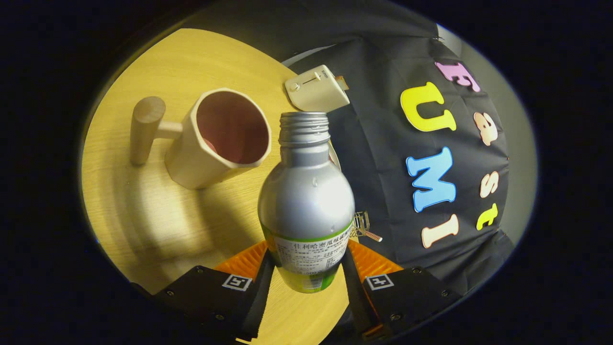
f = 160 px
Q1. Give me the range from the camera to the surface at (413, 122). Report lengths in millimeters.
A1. Depth: 599 mm.

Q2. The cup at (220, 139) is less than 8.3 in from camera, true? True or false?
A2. true

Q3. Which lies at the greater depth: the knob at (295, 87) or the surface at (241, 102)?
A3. Farther: the knob at (295, 87)

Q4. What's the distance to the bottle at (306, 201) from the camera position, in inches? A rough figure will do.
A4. It's 3 in away.

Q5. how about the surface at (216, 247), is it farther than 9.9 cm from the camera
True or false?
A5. true

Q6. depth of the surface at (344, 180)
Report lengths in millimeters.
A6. It's 90 mm away.

